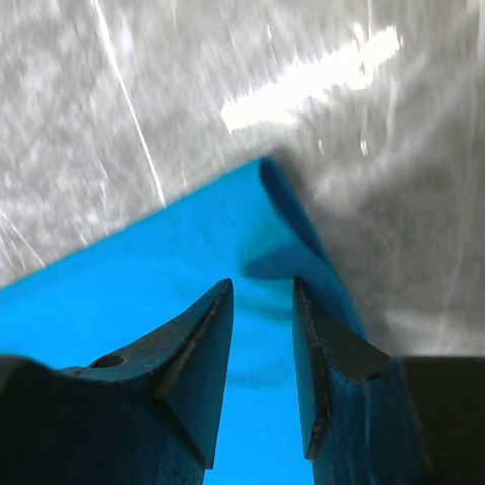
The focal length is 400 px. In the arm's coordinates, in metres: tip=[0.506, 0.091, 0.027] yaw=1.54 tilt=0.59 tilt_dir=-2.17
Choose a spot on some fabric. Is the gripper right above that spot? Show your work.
Fabric: at (244, 229)
Where the gripper would land: (272, 278)
Gap right in the picture ~ -0.012 m
Gap up in the picture ~ 0.019 m
Picture right, in the arm's axes = (cos(yaw), sin(yaw)) = (cos(1.54), sin(1.54)) = (0.031, 1.000)
Picture up, in the arm's axes = (-sin(yaw), cos(yaw)) = (-1.000, 0.031)
Move = gap right * picture right + gap up * picture up = -0.012 * (0.031, 1.000) + 0.019 * (-1.000, 0.031) = (-0.019, -0.011) m
Target = tip + move = (0.506, 0.091) + (-0.019, -0.011) = (0.487, 0.080) m
Length of the move = sqrt((-0.019)**2 + (-0.011)**2) = 0.022 m
Lined up (within 0.02 m)? 0.022 >= 0.02, so no
